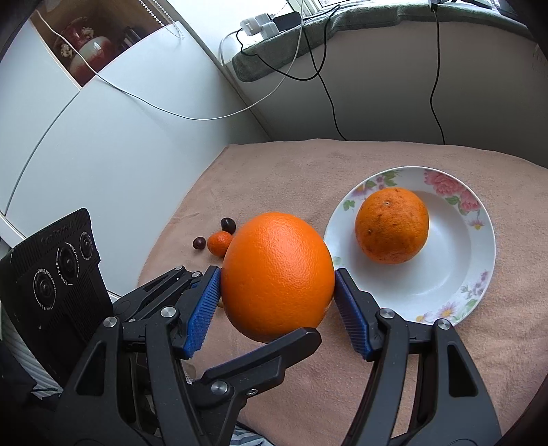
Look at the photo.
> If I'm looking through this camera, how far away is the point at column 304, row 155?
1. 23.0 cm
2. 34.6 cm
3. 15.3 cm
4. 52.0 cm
2. 34.6 cm
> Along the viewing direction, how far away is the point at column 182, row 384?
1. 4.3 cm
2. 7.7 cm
1. 4.3 cm
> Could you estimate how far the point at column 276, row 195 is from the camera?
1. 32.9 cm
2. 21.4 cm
1. 32.9 cm
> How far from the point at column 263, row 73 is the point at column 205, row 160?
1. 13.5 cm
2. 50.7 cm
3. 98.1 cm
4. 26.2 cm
4. 26.2 cm
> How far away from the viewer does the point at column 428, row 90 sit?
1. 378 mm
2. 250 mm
2. 250 mm
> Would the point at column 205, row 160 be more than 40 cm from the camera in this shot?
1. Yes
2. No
1. Yes
